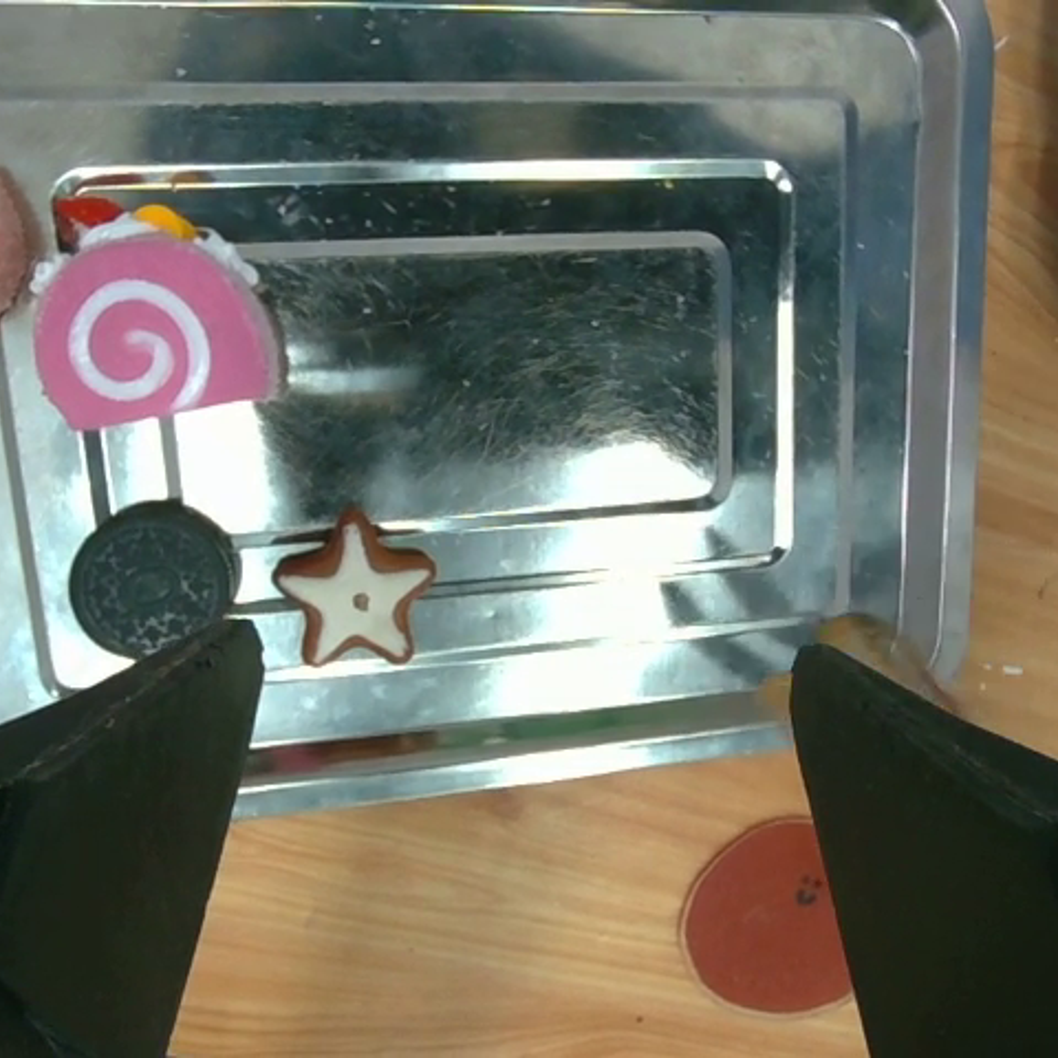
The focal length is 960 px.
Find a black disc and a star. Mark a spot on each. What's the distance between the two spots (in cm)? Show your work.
Black disc: at (157, 560), depth ≈ 27.7 cm
Star: at (358, 578), depth ≈ 29.0 cm
Gap in the image plane ≈ 5.7 cm
Depth gap = 29.0 - 27.7 = 1.3 cm
Straight-line distance = sqrt(gap in the image plane^2 + depth gap^2) = sqrt(5.7^2 + 1.3^2) = 5.8 cm
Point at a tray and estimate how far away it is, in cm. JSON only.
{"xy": [605, 221], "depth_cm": 29.6}
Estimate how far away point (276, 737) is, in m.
0.31
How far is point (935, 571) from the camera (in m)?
0.33
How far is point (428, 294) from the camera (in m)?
0.29
